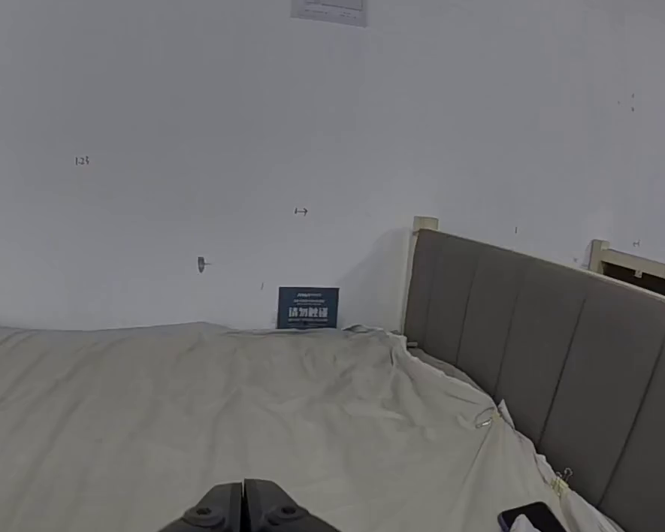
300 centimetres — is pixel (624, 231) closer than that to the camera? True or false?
true
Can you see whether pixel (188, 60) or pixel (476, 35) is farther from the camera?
pixel (476, 35)
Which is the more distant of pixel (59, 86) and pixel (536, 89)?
pixel (536, 89)
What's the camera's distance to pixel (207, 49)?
102.9 centimetres
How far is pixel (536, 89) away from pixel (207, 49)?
106.3 centimetres
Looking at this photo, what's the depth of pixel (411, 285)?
117.0 centimetres
